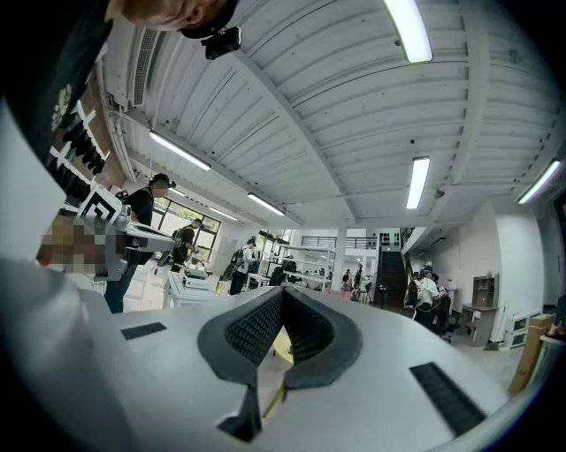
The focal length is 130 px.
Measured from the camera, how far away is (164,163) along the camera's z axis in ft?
9.46

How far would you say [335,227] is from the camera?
3996 mm

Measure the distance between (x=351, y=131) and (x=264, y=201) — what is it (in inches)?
89.81

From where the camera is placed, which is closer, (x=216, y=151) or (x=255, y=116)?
(x=255, y=116)

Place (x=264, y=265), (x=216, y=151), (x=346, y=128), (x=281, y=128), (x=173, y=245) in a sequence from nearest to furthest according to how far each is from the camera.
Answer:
(x=173, y=245), (x=346, y=128), (x=281, y=128), (x=216, y=151), (x=264, y=265)

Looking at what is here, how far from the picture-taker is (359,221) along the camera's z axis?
3.60 meters

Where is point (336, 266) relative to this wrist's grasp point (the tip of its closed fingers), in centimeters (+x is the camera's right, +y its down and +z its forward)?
(148.5, 116.3, 340.1)

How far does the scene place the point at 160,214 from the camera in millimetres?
4495

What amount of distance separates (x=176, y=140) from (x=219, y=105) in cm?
130.6

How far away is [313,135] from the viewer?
5.310 feet

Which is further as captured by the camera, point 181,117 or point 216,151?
point 216,151

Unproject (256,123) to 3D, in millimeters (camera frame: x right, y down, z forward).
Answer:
(-365, -1379, 1598)

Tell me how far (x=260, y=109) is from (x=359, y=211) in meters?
3.16

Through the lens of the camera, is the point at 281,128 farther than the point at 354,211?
No

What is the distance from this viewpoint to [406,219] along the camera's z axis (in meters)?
2.77

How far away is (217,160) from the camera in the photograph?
252.6cm

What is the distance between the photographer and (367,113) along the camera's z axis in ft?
3.66

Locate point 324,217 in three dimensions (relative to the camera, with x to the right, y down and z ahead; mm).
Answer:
(1304, -160, 4203)

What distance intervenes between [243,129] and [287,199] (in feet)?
7.21

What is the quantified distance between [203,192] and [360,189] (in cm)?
459.4

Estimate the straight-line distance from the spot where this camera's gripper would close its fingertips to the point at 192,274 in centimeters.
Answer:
168.5

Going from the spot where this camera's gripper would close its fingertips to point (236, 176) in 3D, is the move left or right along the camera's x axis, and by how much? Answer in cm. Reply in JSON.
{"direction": "left", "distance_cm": 108.6}

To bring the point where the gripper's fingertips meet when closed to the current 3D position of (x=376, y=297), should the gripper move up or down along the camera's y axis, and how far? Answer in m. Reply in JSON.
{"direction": "down", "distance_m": 2.694}

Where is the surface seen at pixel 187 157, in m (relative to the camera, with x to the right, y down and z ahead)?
(-1.672, -1.132, 1.914)

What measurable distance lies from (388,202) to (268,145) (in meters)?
2.75

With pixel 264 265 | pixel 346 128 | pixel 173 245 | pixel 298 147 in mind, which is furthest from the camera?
pixel 264 265

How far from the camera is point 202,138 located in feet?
6.43
